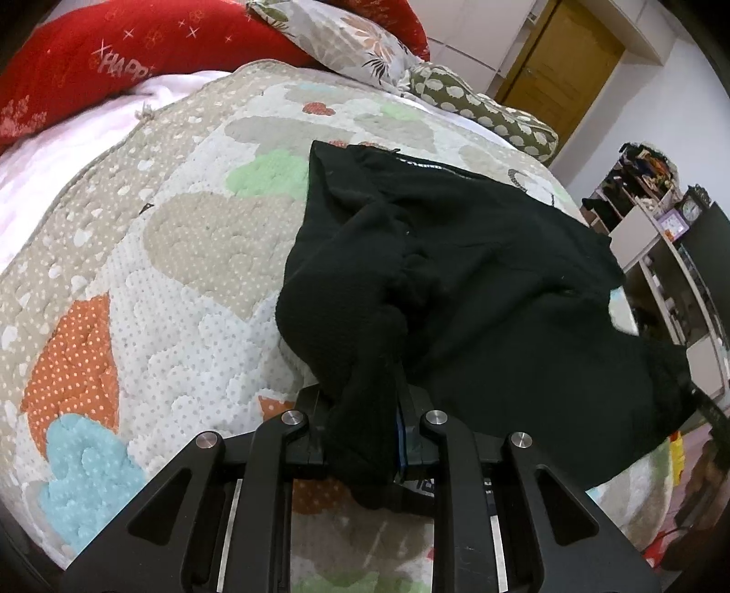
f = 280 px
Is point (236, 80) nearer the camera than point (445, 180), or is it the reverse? point (445, 180)
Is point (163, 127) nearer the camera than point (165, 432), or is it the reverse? point (165, 432)
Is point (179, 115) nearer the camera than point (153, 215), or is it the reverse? point (153, 215)
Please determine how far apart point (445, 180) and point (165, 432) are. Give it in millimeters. around 290 millimeters
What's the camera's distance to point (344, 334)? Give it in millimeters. around 99 millimeters
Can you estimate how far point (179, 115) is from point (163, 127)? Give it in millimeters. around 35 millimeters
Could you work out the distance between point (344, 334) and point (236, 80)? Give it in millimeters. around 471 millimeters
